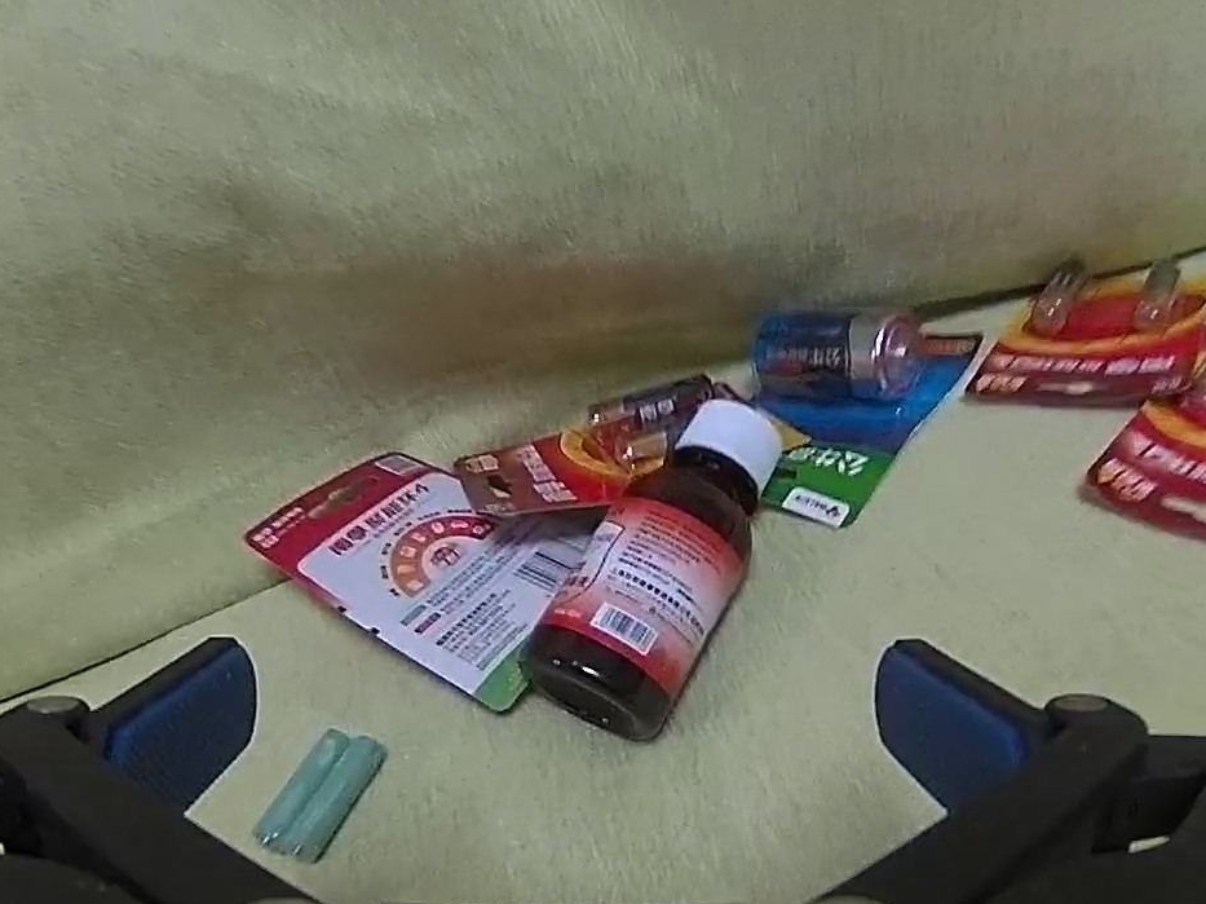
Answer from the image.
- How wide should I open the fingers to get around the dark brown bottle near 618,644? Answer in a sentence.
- It's about 4.3 cm across.
